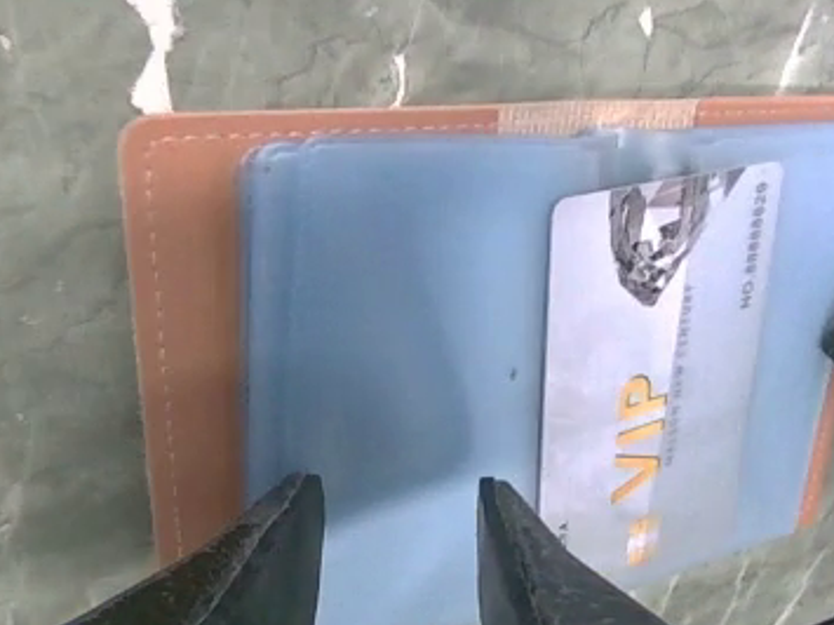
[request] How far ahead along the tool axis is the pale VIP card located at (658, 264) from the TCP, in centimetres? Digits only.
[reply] 4.2
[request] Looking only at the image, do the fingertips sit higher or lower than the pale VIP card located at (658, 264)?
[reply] lower
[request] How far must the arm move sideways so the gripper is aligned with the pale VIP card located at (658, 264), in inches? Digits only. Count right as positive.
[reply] 1.5
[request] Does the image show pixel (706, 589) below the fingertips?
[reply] yes
